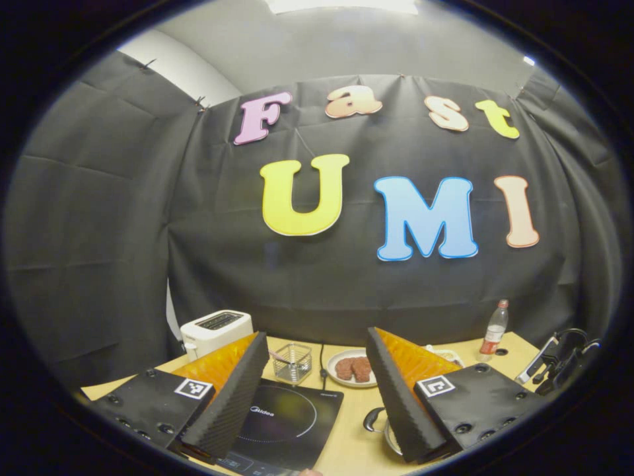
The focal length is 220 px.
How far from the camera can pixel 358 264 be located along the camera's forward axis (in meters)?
0.694

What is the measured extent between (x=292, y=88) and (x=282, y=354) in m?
1.343

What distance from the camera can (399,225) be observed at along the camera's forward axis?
0.675 meters

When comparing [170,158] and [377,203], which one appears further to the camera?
[170,158]

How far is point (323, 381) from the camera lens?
0.454 meters

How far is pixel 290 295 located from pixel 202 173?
76.9 cm

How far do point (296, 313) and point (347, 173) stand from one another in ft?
1.981

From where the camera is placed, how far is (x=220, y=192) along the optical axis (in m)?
0.837

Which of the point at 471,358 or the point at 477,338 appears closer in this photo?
the point at 471,358

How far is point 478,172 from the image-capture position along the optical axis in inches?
24.18

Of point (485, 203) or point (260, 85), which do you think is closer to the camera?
point (485, 203)

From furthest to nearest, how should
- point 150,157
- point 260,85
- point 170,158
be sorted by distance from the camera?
point 260,85 > point 170,158 > point 150,157

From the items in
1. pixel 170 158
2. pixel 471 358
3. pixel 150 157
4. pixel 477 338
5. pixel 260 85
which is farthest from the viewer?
pixel 260 85

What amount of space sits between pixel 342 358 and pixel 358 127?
0.954m

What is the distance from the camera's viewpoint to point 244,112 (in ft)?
2.940

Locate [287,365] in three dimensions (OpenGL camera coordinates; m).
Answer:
(-0.074, -0.373, -0.447)

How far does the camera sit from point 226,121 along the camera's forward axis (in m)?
0.907

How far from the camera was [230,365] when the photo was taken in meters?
0.092

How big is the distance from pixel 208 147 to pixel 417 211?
1.031 meters

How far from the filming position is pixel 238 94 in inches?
79.80

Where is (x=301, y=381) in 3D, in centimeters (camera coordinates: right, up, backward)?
(-4.0, -44.0, -44.9)

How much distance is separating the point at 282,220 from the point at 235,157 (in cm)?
43.4

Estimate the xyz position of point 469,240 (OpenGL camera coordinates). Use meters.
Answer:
(0.537, -0.006, -0.605)
